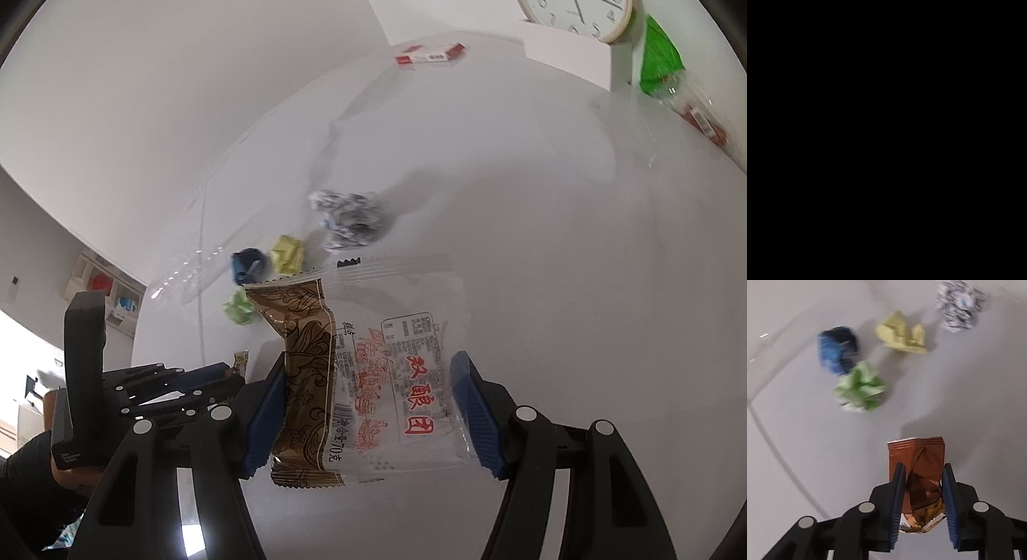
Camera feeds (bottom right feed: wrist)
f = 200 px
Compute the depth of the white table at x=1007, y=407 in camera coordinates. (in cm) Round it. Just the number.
16
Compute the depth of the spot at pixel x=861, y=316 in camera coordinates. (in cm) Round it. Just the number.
21
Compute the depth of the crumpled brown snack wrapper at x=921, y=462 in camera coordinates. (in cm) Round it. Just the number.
11
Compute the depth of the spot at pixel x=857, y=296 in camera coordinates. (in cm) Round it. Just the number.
23
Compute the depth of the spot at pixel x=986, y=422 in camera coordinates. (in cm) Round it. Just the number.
16
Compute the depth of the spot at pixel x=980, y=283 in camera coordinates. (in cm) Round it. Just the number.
24
